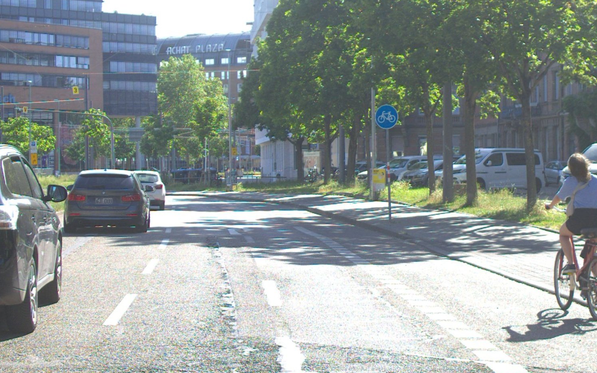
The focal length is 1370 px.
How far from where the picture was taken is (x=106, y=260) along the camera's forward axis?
2120 cm

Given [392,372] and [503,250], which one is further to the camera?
[503,250]

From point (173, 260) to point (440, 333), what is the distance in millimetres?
9204

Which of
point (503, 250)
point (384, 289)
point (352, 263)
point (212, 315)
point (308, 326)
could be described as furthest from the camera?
point (503, 250)

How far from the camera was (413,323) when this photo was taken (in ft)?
44.2

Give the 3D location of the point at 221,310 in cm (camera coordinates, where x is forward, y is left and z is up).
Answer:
(1442, 81, -129)

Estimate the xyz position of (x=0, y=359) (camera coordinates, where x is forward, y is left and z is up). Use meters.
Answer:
(10.81, 2.35, -1.35)

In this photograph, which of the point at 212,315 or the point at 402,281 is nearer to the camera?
the point at 212,315

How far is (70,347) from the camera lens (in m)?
11.4

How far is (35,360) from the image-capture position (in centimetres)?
1071

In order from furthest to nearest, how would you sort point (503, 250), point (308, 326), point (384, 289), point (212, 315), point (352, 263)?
point (503, 250) > point (352, 263) > point (384, 289) > point (212, 315) > point (308, 326)

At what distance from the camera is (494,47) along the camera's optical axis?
121ft

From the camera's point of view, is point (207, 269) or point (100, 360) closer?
point (100, 360)

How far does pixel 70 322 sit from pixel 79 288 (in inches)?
134

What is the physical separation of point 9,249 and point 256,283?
265 inches

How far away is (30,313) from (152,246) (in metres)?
12.9

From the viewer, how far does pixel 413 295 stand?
53.2 feet

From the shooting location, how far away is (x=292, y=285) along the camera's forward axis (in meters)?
17.1

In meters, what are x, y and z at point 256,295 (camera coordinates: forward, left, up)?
(15.86, 0.48, -1.26)

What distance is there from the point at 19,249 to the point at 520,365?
13.4 feet

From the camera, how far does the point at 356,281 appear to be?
1790cm

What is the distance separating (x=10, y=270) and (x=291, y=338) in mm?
2575

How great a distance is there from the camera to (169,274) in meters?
18.7
